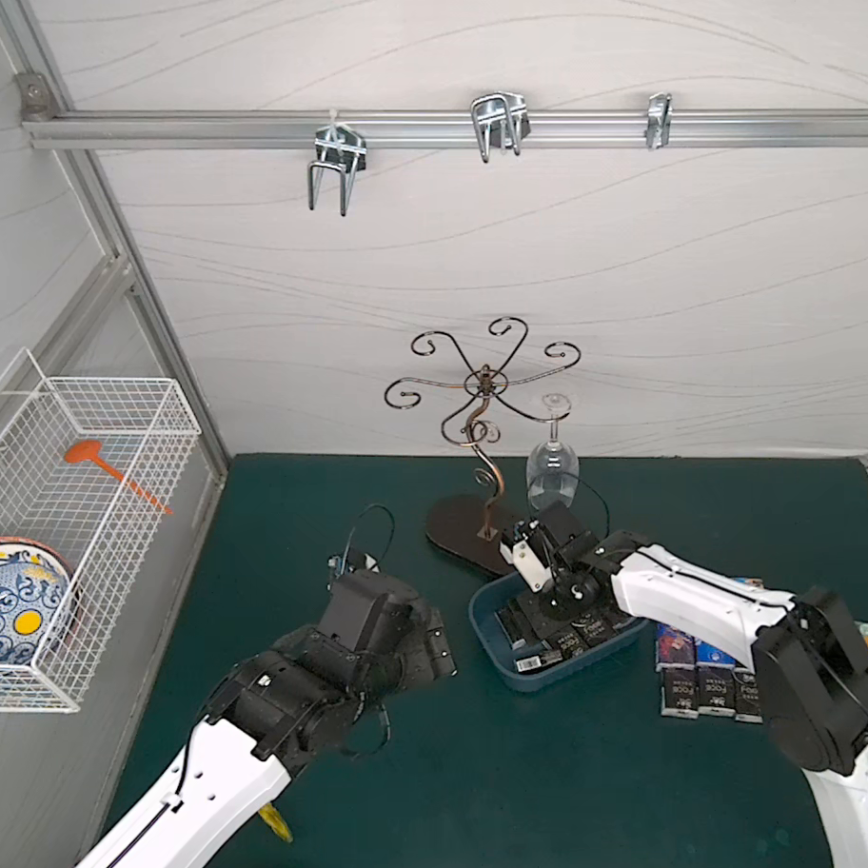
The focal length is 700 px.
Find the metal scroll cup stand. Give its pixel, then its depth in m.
(471, 424), 0.959 m
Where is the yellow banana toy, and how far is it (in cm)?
(268, 814), 80.1 cm
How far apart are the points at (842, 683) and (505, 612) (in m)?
0.425
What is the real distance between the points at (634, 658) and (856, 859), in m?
0.417
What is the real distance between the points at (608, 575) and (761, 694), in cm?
19.4
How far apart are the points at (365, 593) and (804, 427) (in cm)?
92.7
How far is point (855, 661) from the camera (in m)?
0.569
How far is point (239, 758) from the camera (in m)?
0.469
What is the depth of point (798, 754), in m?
0.569
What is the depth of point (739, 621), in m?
0.585
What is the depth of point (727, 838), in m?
0.836
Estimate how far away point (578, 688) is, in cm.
96.4
